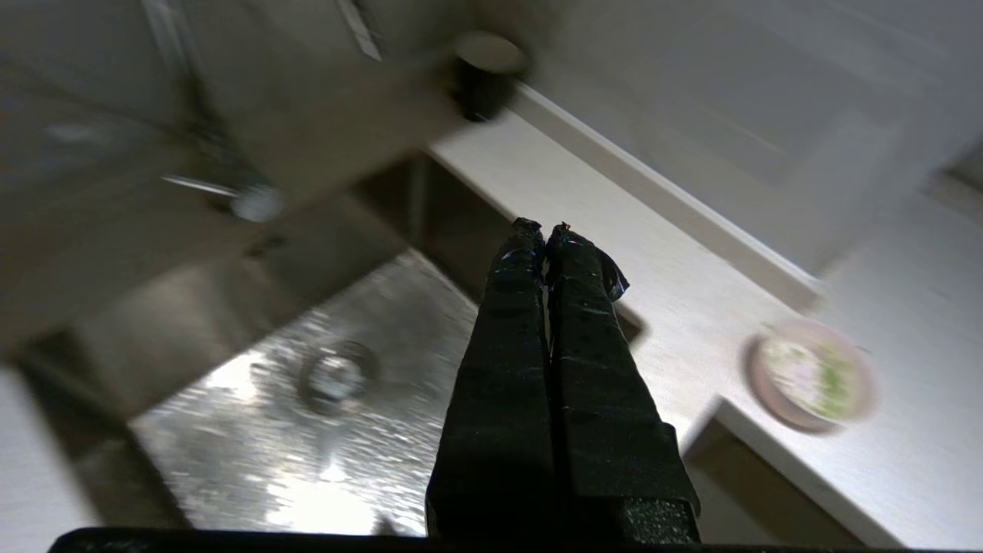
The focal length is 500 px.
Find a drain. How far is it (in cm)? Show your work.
Pixel: (339, 371)
Edges: (311, 409), (361, 345)
Size in the image = √((361 − 311)² + (409 − 345)²) = 81 px
True size ≈ 11.1 cm
Distance = focal length × true size ÷ size in the image = 500 × 11.1 ÷ 81 = 68.5 cm
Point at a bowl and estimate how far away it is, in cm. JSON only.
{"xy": [810, 371], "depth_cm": 54.9}
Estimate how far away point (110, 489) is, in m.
0.48
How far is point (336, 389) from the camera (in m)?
0.70
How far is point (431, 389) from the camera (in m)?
0.71
